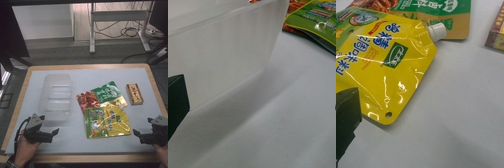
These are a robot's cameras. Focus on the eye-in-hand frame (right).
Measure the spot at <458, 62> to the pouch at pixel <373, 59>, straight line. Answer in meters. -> 0.103 m
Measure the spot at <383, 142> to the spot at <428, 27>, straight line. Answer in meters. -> 0.148 m
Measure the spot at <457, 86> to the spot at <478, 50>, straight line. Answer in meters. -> 0.066 m
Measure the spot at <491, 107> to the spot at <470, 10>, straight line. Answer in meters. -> 0.185 m
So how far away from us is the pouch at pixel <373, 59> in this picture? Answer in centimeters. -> 18.2 cm
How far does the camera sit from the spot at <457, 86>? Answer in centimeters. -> 16.9 cm
